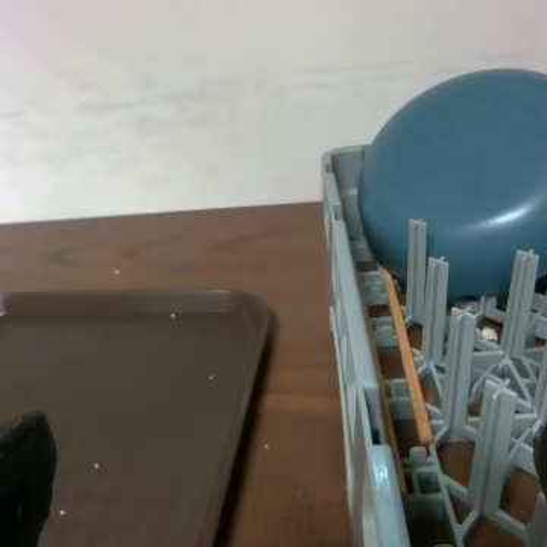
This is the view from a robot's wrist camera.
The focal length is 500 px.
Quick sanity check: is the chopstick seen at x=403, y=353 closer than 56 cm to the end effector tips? Yes.
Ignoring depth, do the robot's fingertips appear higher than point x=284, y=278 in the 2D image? No.
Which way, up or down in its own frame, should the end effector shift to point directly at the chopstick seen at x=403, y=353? Down.
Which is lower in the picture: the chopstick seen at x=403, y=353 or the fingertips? The fingertips.
